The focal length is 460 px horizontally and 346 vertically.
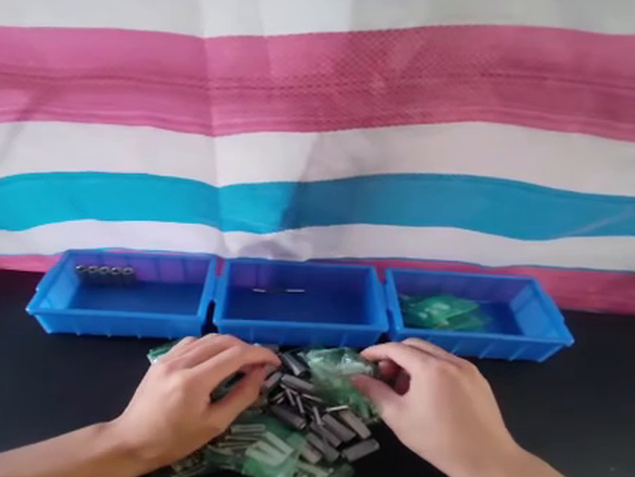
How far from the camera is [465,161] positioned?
0.35 metres

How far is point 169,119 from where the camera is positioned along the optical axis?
0.27 m

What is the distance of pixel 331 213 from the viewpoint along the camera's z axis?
395 mm

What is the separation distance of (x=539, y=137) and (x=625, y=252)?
0.21 metres

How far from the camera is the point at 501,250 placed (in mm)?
462

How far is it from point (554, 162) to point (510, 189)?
40 mm

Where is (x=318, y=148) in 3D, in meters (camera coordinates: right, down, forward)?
(0.000, -0.080, 0.313)

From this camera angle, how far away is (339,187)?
365 mm

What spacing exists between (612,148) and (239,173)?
9.92 inches

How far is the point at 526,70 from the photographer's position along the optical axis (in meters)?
0.29

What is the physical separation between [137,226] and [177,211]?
0.221 feet

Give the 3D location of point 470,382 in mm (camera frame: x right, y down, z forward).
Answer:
(95, 121, 302)

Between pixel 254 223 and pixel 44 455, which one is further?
pixel 254 223

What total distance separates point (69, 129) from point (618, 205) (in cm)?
41.4

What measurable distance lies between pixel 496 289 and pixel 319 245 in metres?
0.19

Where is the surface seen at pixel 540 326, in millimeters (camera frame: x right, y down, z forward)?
(199, 106, 440)

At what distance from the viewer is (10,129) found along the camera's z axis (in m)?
0.28

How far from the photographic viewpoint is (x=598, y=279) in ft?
1.65

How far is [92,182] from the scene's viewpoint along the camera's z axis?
1.049ft

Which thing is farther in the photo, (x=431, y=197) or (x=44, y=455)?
(x=431, y=197)
